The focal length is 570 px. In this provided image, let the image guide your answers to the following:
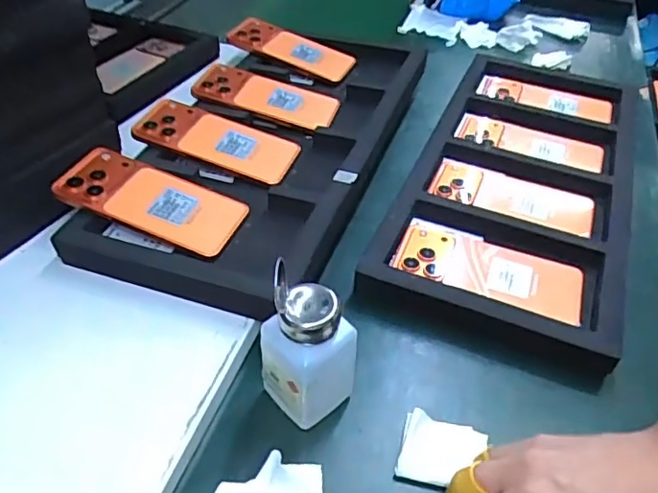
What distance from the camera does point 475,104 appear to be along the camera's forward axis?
0.765 metres

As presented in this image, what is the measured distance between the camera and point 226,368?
446 mm

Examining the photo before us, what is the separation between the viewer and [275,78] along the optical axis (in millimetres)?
720

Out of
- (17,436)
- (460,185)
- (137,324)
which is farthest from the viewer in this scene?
(460,185)

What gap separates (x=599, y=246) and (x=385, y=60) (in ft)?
1.230

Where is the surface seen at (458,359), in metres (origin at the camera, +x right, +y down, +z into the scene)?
(0.112, 0.097, 0.494)

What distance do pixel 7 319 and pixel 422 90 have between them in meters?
0.610

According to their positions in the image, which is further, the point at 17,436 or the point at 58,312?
the point at 58,312

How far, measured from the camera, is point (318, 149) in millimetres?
632

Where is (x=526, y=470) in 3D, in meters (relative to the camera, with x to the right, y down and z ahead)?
(0.111, 0.127, 0.323)

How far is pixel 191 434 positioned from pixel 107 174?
0.266m

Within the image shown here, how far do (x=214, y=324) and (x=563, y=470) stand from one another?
0.286 m

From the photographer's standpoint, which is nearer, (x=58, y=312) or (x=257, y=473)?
(x=257, y=473)

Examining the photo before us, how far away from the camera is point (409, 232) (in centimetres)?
59.1

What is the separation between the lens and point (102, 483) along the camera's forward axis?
0.377 metres

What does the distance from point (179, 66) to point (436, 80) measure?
1.224ft

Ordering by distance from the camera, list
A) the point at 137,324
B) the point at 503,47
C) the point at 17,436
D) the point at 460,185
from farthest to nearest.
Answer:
1. the point at 503,47
2. the point at 460,185
3. the point at 137,324
4. the point at 17,436

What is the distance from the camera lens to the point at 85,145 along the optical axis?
21.62 inches

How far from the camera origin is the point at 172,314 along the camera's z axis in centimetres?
48.8

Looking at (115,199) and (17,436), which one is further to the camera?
(115,199)

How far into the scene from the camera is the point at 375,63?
0.773 m

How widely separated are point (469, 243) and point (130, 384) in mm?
341

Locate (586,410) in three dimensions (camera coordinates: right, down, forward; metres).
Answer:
(0.213, 0.135, 0.472)
